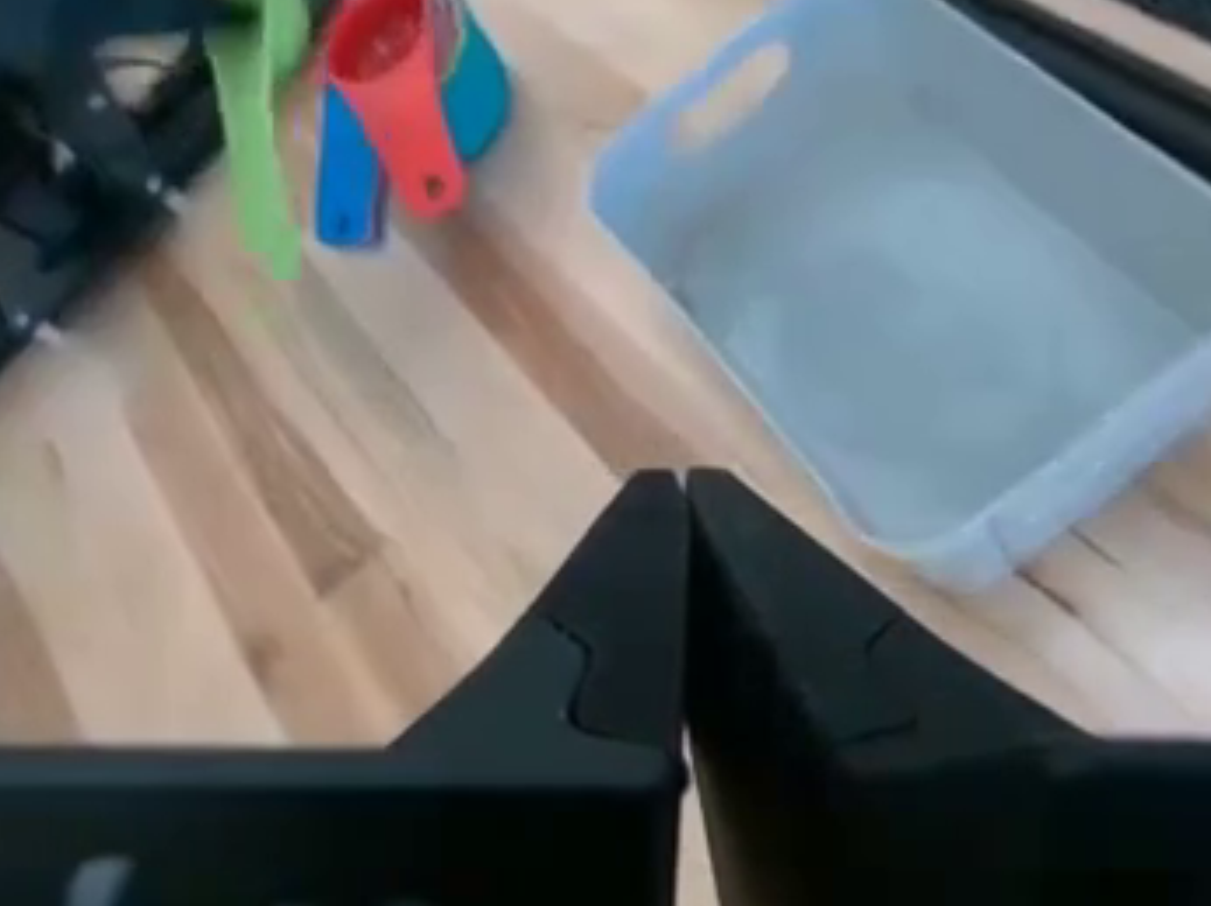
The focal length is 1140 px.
Input: Looking at the basket, how wide is it (inches)? Digits only.
Output: 8.0
